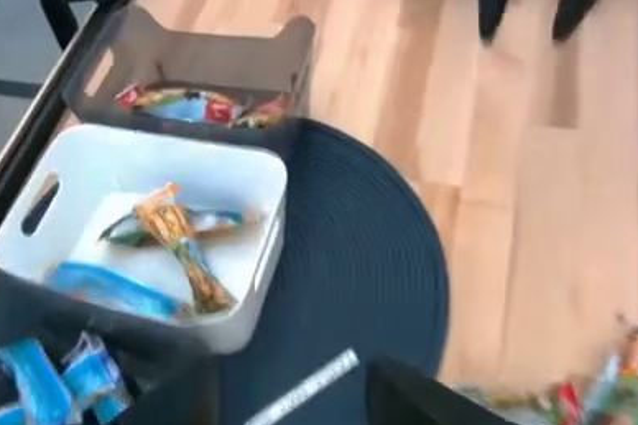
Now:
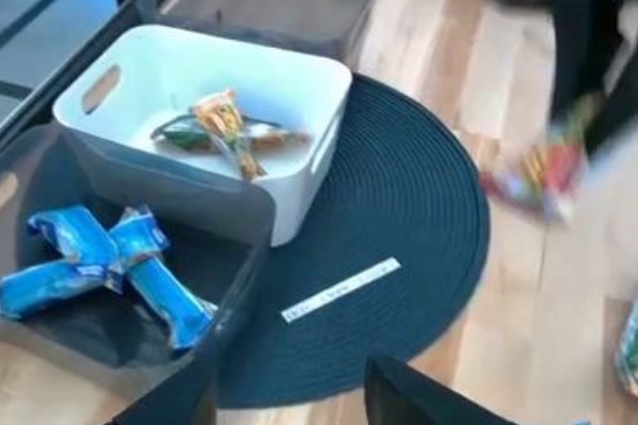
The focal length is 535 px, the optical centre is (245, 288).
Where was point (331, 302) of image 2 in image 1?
[290, 412]
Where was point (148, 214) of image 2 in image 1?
[101, 347]
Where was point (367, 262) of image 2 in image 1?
[325, 359]
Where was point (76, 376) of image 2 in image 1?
out of view
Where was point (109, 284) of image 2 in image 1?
out of view
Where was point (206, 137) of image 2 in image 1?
[153, 237]
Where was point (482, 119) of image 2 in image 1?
[441, 164]
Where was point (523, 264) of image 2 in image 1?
[483, 344]
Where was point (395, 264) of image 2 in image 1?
[353, 359]
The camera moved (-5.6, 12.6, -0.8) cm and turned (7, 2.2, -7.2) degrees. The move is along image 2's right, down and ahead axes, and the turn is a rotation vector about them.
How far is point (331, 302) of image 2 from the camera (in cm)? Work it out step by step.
Same point in image 1: (290, 412)
Lens distortion: small
Without the rotation = (290, 412) rotated by (-7, -2.2, 7.2) degrees = (250, 486)
Disparity in y = 486 - 302 = 184 px
Pixels from centre = 486 - 288 = 198 px
Depth = (focal length · move down - pixels from centre · move ahead) / disparity = (535 · 12.6 - 198 · (-0.8)) / 184 = (6741 - (-158.4)) / 184 = 6899.4 / 184 = 37.5 cm
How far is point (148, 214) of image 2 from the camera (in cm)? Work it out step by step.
Same point in image 1: (101, 347)
Lens distortion: small
Without the rotation = (101, 347) rotated by (-7, -2.2, 7.2) degrees = (65, 395)
Disparity in y = 395 - 214 = 181 px
Pixels from centre = 395 - 288 = 107 px
Depth = (focal length · move down - pixels from centre · move ahead) / disparity = (535 · 12.6 - 107 · (-0.8)) / 181 = (6741 - (-85.6)) / 181 = 6826.6 / 181 = 37.7 cm
